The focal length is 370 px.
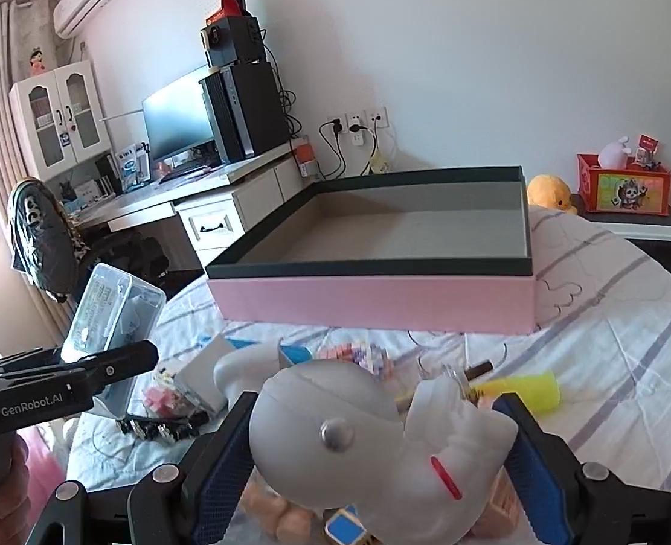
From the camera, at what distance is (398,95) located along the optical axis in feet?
4.354

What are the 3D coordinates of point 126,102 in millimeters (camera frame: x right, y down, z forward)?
(-1326, -1078, 1889)

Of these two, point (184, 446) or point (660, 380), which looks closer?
point (660, 380)

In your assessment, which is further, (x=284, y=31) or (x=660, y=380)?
(x=284, y=31)

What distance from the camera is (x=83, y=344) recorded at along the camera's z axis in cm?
19.2

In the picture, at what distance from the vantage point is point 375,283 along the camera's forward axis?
26.4cm

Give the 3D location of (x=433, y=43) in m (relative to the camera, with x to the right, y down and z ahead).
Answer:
(0.337, -0.869, 1.172)

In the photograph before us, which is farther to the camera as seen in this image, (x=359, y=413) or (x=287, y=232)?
(x=287, y=232)

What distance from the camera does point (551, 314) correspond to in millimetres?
240

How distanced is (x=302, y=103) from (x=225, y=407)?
1.499 m

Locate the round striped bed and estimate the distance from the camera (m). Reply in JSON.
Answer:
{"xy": [626, 349], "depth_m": 0.185}

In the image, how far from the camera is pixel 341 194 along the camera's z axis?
501 millimetres

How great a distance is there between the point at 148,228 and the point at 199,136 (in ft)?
3.038

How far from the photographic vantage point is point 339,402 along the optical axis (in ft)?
0.287

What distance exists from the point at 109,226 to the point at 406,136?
1.419m

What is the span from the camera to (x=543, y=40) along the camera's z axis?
99.3 centimetres

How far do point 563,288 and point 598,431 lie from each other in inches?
5.59

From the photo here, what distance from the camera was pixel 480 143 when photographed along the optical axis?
1.294m
